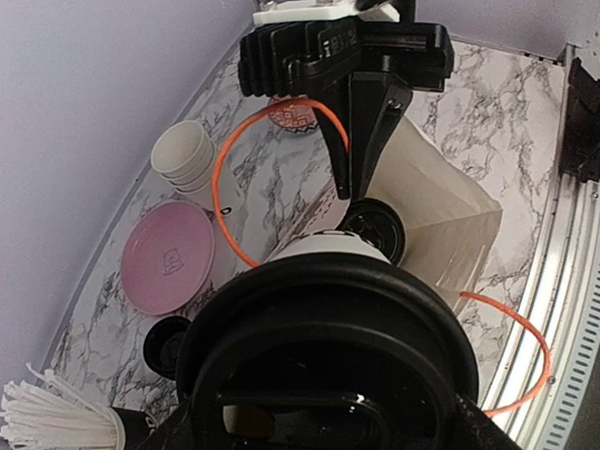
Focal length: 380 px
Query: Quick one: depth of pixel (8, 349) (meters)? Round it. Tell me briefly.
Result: 0.56 m or so.
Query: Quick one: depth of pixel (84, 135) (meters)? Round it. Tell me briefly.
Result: 0.61 m or so.
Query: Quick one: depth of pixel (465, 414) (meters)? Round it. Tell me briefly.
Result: 0.07 m or so.
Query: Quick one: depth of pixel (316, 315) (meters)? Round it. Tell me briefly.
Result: 0.08 m or so.
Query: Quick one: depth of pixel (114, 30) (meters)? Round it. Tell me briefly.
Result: 0.58 m or so.
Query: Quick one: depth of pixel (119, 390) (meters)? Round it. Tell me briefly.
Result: 0.55 m or so.
